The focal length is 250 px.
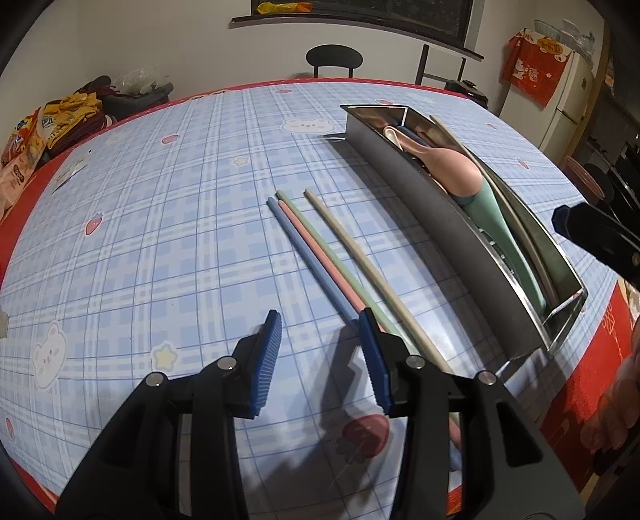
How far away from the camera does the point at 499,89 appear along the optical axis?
1.20 meters

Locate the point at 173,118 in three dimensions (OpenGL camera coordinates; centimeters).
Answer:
(-24.7, 23.3, -31.2)

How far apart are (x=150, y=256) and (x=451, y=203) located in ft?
0.70

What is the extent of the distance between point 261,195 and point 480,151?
32.4cm

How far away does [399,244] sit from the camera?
0.17 metres

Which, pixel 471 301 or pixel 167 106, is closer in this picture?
pixel 471 301

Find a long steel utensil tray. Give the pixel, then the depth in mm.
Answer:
[452,235], 151 mm

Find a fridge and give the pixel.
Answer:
(568, 103)

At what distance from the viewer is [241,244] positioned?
16.4 cm

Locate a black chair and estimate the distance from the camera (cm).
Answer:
(334,59), 81.3 cm

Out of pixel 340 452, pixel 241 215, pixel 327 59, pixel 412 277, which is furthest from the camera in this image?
pixel 327 59

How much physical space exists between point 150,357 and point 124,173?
0.788 feet

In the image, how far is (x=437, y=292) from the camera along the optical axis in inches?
5.86

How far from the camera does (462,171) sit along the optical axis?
172 mm

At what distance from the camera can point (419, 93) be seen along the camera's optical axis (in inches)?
17.53

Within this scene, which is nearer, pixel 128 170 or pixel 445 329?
pixel 445 329

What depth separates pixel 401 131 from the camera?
0.26 meters

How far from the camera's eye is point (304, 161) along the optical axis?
22.6 cm

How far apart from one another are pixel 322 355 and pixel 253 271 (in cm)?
6.7

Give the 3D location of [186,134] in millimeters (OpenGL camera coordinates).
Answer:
(-182, 166, -269)
